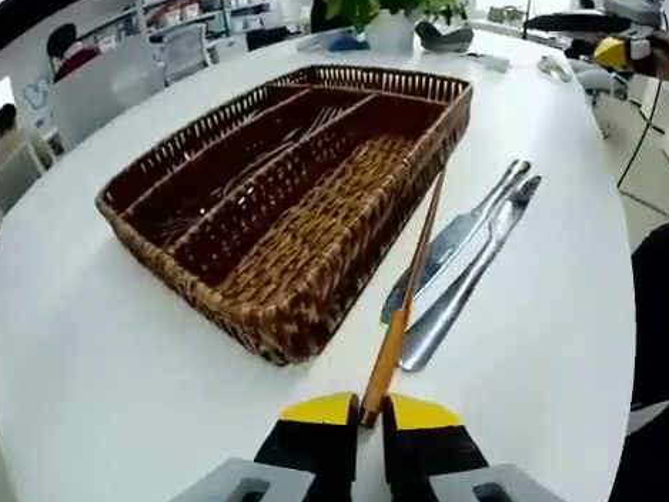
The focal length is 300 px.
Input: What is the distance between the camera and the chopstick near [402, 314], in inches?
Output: About 6 in
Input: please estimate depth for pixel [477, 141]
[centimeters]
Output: About 29 cm
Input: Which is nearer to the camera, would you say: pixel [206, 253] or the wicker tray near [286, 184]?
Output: Pixel [206, 253]
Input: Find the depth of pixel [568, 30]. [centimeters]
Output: About 22 cm
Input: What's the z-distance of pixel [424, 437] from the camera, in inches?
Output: About 3 in
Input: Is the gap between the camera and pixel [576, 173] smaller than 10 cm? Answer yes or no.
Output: No
